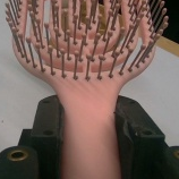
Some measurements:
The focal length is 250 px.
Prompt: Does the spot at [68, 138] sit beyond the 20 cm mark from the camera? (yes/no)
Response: no

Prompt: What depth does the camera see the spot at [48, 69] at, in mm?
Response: roughly 96 mm

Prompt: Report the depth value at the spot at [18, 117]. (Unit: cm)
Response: roughly 23.5 cm

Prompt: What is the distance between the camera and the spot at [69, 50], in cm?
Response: roughly 9.7 cm

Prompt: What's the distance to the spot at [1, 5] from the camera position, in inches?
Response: roughly 16.7 in

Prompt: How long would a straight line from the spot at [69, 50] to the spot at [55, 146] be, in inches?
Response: roughly 1.6 in

